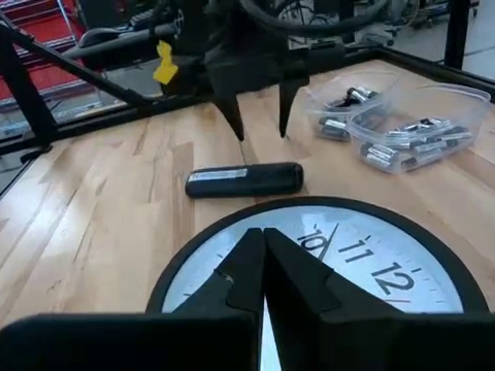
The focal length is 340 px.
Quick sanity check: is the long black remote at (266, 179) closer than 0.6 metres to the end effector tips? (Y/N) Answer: Y
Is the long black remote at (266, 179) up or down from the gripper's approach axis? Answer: down
